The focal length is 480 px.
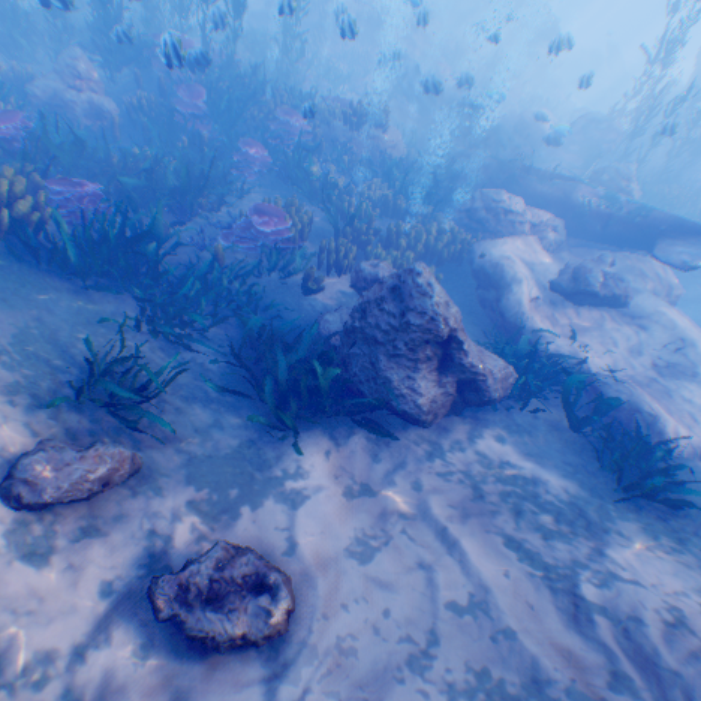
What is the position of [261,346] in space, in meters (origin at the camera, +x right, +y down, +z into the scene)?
(-1.42, -0.04, 7.60)

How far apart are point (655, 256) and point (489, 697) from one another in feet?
32.3

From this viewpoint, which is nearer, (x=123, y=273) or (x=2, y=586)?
(x=2, y=586)

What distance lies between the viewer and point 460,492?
6021mm

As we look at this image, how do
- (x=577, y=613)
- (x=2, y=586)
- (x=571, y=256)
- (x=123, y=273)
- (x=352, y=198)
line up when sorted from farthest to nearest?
(x=571, y=256), (x=352, y=198), (x=123, y=273), (x=577, y=613), (x=2, y=586)

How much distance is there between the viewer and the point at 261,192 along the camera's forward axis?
1256cm

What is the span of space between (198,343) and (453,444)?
4.12m

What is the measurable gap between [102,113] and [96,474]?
1124cm

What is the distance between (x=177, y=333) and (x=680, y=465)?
24.3ft

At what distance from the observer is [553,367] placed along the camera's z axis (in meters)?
9.01

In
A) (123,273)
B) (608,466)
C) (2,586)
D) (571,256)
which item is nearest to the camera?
(2,586)

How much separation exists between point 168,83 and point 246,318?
1021cm

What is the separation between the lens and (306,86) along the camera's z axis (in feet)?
65.5

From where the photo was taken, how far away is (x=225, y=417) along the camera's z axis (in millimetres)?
6660

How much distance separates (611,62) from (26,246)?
50326mm

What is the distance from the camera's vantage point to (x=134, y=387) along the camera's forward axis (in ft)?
20.0

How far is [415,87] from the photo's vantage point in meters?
20.2

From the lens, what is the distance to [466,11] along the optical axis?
116 ft

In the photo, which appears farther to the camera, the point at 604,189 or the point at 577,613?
the point at 604,189

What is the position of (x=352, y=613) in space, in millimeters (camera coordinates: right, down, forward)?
(19, 2549, 4496)

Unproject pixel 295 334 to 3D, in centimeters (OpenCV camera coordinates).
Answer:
(-89, -24, 776)

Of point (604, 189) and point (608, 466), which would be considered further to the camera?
point (604, 189)

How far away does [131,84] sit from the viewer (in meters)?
14.0
